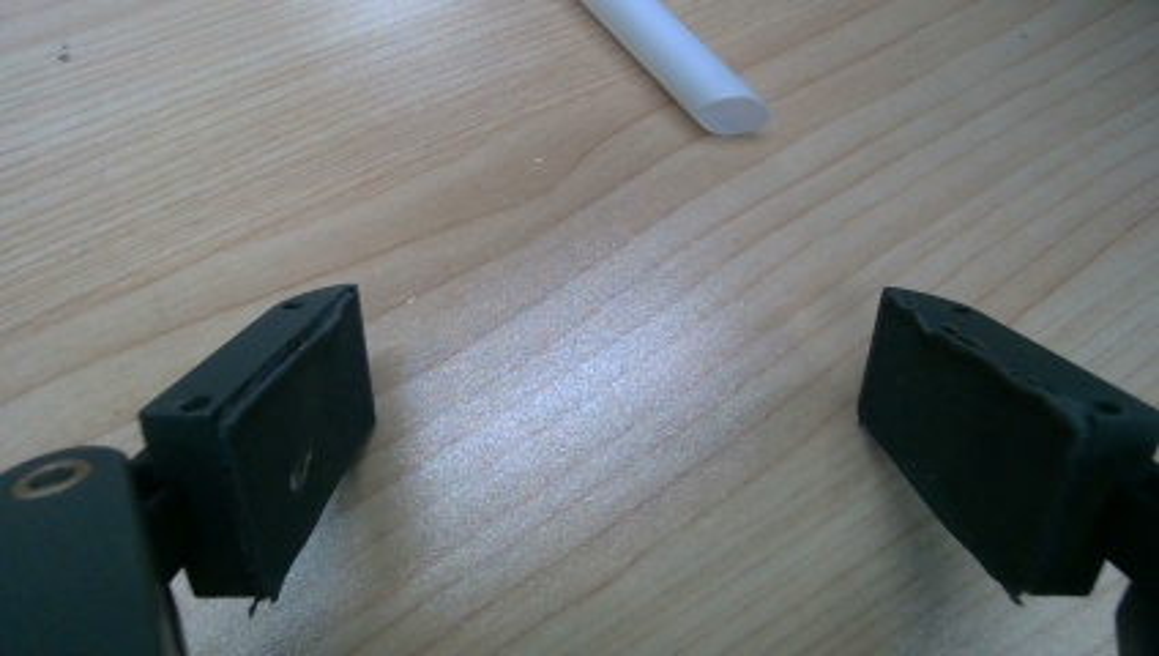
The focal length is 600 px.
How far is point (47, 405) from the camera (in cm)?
10.1
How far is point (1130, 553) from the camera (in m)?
0.059
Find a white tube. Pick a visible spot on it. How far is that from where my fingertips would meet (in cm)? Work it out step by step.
Where the fingertips would meet: at (632, 338), depth ≈ 11.2 cm
White tube: at (690, 72), depth ≈ 12.3 cm
Ahead = object depth - fingertip depth = 12.3 - 11.2 = 1.1 cm
Right of the fingertips ≈ 1.3 cm
Down from the fingertips ≈ -5.5 cm
Straight-line distance = sqrt(ahead^2 + right^2 + down^2) = sqrt(1.1^2 + 1.3^2 + (-5.5)^2) = 5.8 cm
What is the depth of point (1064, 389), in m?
0.061
